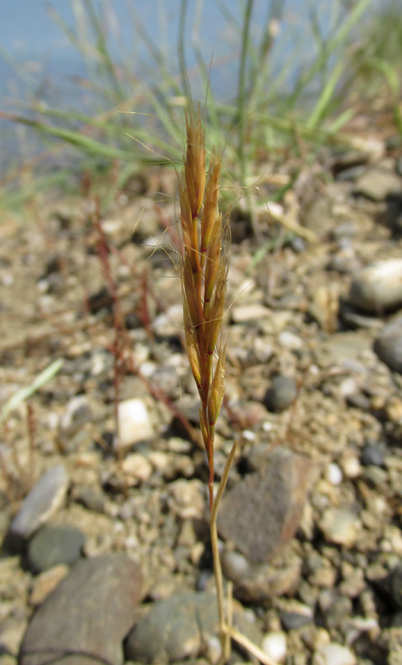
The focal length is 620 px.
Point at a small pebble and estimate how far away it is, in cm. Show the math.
Position in the image: (41, 502)
Opposite edges: (17, 536), (65, 468)
Size in the image = √((65 - 17)² + (536 - 468)²) = 83 px
Real size ≈ 2.0 cm
Distance = focal length · real size / size in the image = 620 · 2.0 / 83 = 14.9 cm
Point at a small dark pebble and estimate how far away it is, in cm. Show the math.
Position in the image: (55, 547)
Opposite edges: (28, 559), (83, 535)
Size in the image = √((83 - 28)² + (559 - 535)²) = 60 px
Real size ≈ 1.4 cm
Distance = focal length · real size / size in the image = 620 · 1.4 / 60 = 14.5 cm
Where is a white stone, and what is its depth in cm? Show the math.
Position in the image: (134, 422)
Opposite edges: (134, 398), (134, 442)
Size in the image = 442 - 398 = 44 px
Real size ≈ 1.2 cm
Distance = focal length · real size / size in the image = 620 · 1.2 / 44 = 16.9 cm
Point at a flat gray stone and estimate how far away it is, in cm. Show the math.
Position in the image: (266, 506)
Opposite edges: (238, 549), (298, 456)
Size in the image = √((298 - 238)² + (549 - 456)²) = 111 px
Real size ≈ 2.5 cm
Distance = focal length · real size / size in the image = 620 · 2.5 / 111 = 14.0 cm
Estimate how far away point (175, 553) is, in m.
0.137
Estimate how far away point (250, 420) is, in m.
0.153
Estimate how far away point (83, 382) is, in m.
0.182
